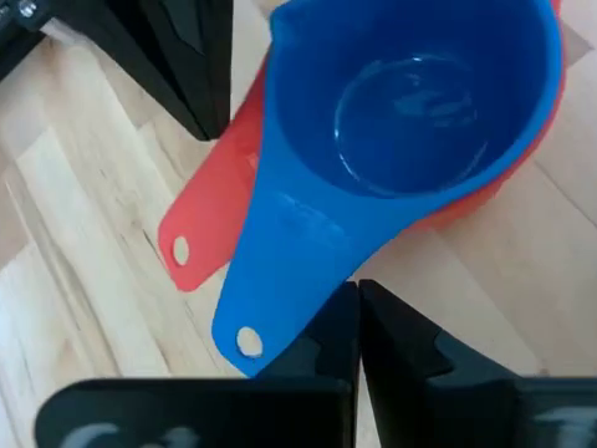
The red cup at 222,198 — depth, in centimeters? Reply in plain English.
The distance between the lens and the red cup at 222,198 is 12.9 cm.

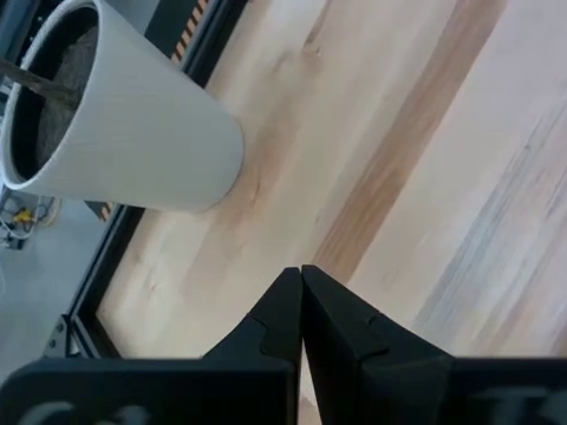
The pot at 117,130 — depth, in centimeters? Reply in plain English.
The distance between the lens and the pot at 117,130 is 21.0 cm.

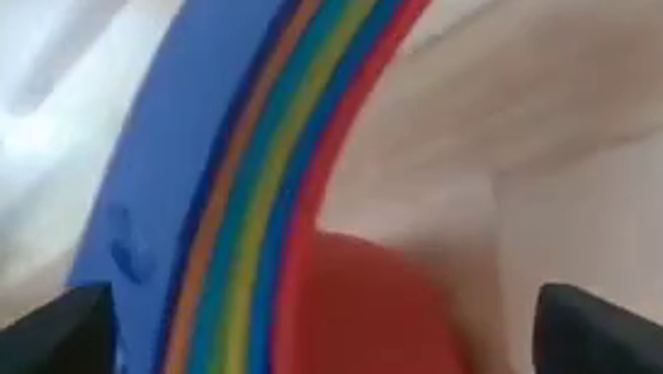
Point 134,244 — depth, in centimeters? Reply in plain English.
The distance between the lens and point 134,244 is 12.7 cm.

